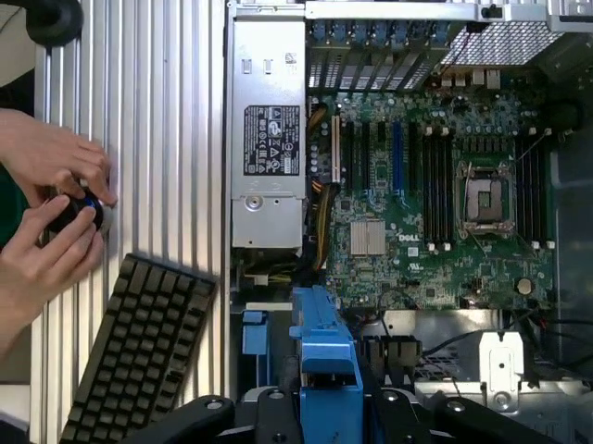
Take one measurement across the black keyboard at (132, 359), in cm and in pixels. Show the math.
True size ≈ 11.7 cm
Endpoints: (94, 346), (184, 378)
Apparent size = √((184 - 94)² + (378 - 346)²) = 96 px
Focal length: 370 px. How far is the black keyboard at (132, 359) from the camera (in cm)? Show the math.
Depth = focal length · true size / apparent size = 370 · 11.7 / 96 = 45.1 cm
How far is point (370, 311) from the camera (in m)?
0.467
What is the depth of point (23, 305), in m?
0.429
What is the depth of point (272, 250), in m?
0.382
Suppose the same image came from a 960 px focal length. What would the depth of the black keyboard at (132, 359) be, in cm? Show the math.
Depth = focal length · true size / apparent size = 960 · 11.7 / 96 = 117.0 cm
